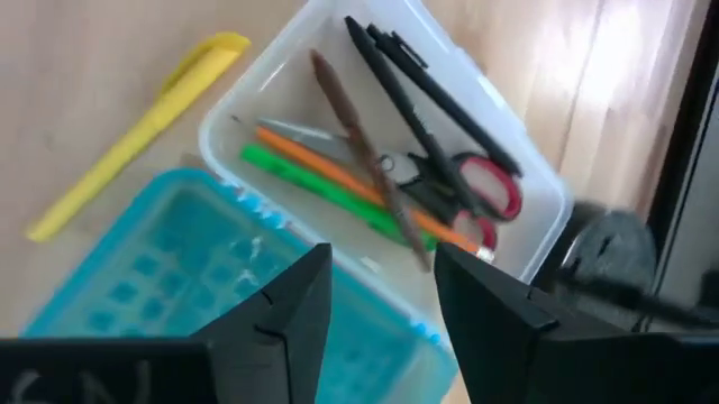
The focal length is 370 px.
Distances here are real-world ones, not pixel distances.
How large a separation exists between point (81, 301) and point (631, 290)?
375 mm

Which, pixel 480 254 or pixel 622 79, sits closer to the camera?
pixel 480 254

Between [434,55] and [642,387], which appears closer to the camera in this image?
[642,387]

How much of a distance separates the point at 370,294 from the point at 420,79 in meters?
0.140

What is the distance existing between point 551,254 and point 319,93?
0.207m

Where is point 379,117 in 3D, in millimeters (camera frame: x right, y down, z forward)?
(13, -54, 231)

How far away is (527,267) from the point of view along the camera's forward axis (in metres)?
0.249

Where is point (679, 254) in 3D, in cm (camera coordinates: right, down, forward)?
(31.0, 5.0, 34.9)

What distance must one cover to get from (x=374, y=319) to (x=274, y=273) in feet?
0.251

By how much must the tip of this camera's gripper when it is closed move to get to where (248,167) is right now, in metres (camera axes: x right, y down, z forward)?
(-0.070, -0.037, 0.090)

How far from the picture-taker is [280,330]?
0.059m

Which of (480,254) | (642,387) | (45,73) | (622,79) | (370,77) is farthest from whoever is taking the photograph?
(622,79)

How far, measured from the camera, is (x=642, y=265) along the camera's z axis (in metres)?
0.305

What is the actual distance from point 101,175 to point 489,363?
0.623 feet

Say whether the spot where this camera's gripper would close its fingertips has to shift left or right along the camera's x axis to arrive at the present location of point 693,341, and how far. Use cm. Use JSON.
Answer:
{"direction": "right", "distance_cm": 2.4}

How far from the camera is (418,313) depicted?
253mm

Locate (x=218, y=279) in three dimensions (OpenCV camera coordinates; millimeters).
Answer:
(-78, 44, 205)

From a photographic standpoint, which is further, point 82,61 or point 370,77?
point 370,77

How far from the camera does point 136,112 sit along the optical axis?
183 mm

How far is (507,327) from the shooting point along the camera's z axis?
6.9 cm

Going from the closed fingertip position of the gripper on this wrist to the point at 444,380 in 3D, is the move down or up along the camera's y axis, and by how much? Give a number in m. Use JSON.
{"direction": "down", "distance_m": 0.099}

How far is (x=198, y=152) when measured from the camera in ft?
0.641

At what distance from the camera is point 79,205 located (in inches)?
6.95

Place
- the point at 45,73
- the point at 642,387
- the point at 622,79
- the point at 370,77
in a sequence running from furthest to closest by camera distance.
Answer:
the point at 622,79 → the point at 370,77 → the point at 45,73 → the point at 642,387

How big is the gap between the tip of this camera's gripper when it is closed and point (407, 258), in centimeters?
14.2

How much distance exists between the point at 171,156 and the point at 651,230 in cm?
40.8

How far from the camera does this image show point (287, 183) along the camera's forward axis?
0.683 ft
